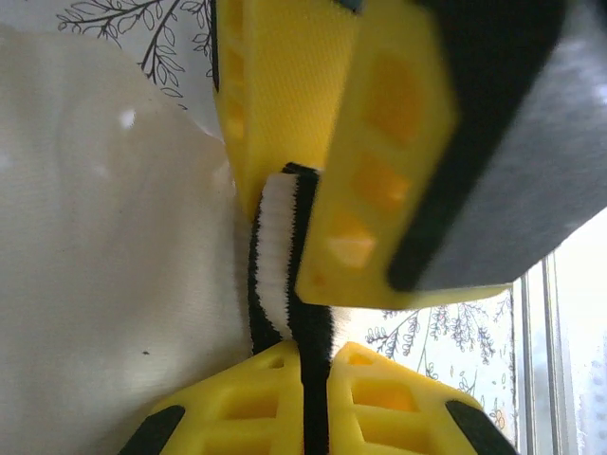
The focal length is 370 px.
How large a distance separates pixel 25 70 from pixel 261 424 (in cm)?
9.2

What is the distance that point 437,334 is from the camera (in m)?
0.16

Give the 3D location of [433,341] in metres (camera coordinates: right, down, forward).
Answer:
(0.054, 0.048, 0.156)

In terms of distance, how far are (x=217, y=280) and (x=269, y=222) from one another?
2.9cm

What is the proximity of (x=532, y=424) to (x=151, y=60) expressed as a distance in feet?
0.79

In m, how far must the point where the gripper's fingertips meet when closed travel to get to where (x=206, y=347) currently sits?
0.03

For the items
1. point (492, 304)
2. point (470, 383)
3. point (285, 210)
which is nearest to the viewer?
point (285, 210)

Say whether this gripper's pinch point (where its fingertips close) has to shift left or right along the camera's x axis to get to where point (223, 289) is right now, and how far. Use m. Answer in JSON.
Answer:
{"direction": "left", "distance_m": 0.025}

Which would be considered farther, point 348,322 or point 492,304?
point 492,304

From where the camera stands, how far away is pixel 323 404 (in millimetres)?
76

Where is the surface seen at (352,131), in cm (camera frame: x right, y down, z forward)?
(0.6, -1.3, 5.0)

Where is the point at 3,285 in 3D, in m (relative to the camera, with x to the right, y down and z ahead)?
(-0.062, 0.012, 0.075)

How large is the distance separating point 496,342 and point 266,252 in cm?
15.5

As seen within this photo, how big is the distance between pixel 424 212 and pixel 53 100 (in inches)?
3.54

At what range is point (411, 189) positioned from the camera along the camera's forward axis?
0.144 feet

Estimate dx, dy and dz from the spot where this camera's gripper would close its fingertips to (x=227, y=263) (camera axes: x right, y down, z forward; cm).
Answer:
(-2.5, -2.4, 1.2)

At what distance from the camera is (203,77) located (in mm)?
112

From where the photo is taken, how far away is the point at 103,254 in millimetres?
87

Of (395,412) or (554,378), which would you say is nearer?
(395,412)

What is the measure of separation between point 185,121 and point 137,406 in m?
0.07

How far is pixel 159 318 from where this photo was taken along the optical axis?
0.302ft

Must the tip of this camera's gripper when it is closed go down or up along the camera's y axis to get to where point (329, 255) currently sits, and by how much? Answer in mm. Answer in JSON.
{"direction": "up", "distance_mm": 30}

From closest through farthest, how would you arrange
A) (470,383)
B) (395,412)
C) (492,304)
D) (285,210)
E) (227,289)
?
(395,412), (285,210), (227,289), (470,383), (492,304)

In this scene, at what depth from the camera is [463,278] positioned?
0.05 m

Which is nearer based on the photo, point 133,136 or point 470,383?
point 133,136

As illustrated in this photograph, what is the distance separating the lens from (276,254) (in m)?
0.08

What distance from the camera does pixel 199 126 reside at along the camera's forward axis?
10.8 cm
